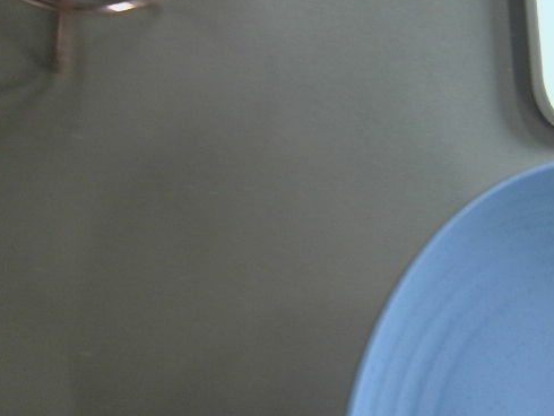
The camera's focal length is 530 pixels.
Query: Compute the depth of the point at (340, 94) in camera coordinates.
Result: 29.5 cm.
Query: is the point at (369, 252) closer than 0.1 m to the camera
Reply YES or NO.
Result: NO.
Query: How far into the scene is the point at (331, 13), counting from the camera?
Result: 30.0 cm.
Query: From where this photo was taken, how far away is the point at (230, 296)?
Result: 25.8 cm.
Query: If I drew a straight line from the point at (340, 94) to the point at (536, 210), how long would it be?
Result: 13.8 cm.
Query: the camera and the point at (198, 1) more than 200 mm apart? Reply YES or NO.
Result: YES.
